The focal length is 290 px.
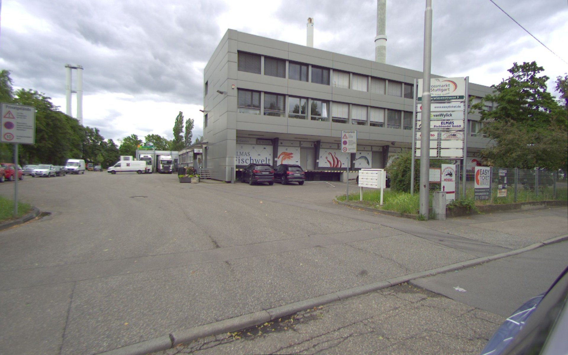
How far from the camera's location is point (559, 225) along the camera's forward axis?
9.63 m

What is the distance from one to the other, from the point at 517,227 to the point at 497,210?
3507 mm

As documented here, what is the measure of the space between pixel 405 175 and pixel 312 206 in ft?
19.8

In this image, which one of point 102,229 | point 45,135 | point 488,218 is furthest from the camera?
point 45,135

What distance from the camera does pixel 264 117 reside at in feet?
85.9

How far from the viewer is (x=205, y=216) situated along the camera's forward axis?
9.12m

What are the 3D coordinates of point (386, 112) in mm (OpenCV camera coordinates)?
(11742, -6473, 32320)

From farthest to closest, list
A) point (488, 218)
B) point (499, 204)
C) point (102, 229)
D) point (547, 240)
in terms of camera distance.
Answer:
point (499, 204) > point (488, 218) > point (547, 240) > point (102, 229)

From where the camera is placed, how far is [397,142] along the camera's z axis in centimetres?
3362

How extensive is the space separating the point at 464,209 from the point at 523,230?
2327mm

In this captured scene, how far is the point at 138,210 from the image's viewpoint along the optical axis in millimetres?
9936

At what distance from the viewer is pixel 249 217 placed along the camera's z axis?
8963mm

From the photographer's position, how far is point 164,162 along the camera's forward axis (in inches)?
2591

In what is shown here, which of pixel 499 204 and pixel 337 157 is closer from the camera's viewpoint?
pixel 499 204

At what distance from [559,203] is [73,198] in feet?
79.0

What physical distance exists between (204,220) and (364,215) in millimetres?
5095

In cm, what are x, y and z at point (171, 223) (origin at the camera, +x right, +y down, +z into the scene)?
(-292, 128, 785)

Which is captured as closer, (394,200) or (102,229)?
(102,229)

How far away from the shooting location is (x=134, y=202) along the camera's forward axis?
12.0 meters

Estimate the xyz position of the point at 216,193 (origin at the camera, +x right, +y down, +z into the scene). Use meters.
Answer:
(-3.53, 1.02, 16.19)

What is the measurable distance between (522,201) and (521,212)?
5.10 ft

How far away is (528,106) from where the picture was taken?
20235mm
